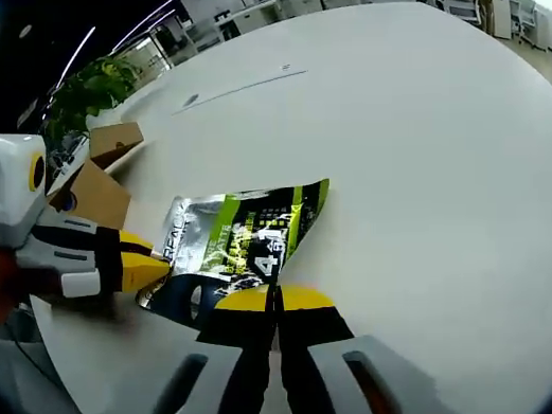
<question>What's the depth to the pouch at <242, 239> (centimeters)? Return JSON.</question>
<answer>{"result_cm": 16.6}</answer>
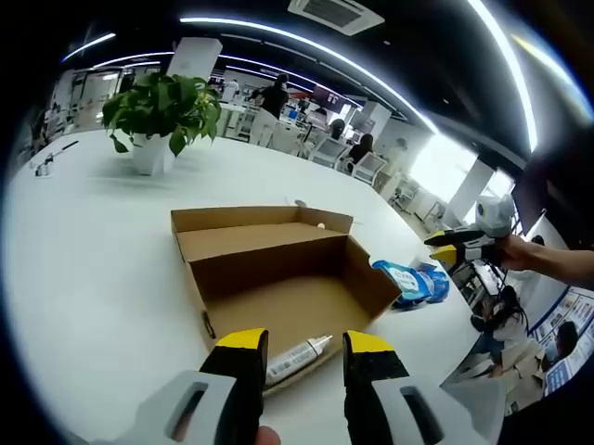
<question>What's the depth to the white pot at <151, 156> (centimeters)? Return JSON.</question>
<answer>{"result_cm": 35.9}</answer>
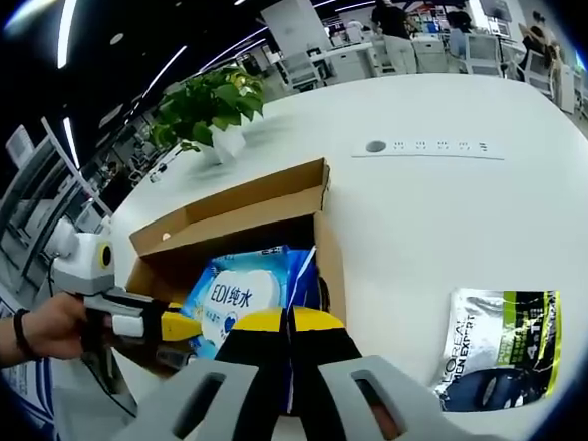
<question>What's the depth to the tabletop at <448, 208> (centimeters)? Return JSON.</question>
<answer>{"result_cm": 21.6}</answer>
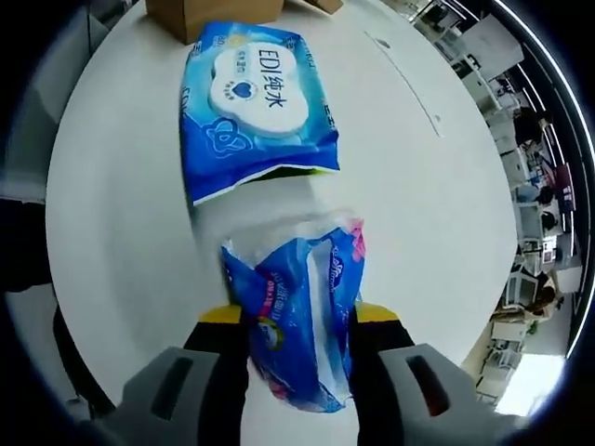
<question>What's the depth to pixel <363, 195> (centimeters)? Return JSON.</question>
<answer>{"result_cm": 17.6}</answer>
